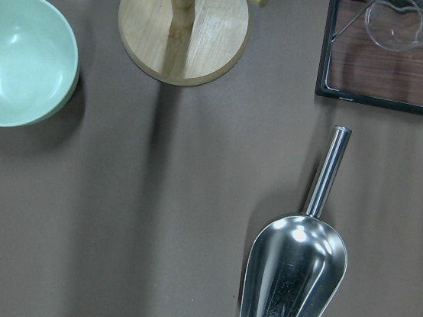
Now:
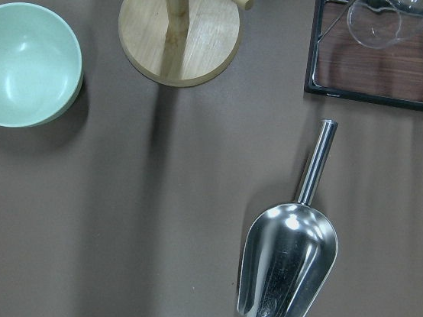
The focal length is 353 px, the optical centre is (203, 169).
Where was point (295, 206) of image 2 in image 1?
[303, 218]
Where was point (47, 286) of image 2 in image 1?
[38, 295]
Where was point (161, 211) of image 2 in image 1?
[160, 218]
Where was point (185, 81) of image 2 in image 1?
[189, 79]
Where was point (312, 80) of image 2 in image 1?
[324, 82]
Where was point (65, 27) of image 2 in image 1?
[60, 19]
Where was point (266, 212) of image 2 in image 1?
[272, 224]
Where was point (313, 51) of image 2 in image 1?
[326, 51]
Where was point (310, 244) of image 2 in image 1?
[317, 258]
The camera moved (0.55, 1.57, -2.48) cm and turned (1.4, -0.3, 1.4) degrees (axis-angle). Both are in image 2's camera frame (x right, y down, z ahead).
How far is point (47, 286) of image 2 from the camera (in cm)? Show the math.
In image 1: (38, 295)
Lens distortion: small
Corrected for the turn = (38, 295) rotated by (-1.4, 0.3, -1.4) degrees = (42, 309)
Shift in y = 309 - 286 = 23 px
Pixels from centre = 309 - 169 = 140 px
Depth = (focal length × move down - pixels from centre × move ahead) / shift = (353 × 1.57 - 140 × (-2.48)) / 23 = (554.21 - (-347.2)) / 23 = 901.41 / 23 = 39.2 cm
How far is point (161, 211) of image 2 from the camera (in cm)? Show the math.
In image 1: (160, 218)
Lens distortion: small
Corrected for the turn = (160, 218) rotated by (-1.4, 0.3, -1.4) degrees = (163, 228)
Shift in y = 228 - 211 = 17 px
Pixels from centre = 228 - 169 = 59 px
Depth = (focal length × move down - pixels from centre × move ahead) / shift = (353 × 1.57 - 59 × (-2.48)) / 17 = (554.21 - (-146.32)) / 17 = 700.53 / 17 = 41.2 cm
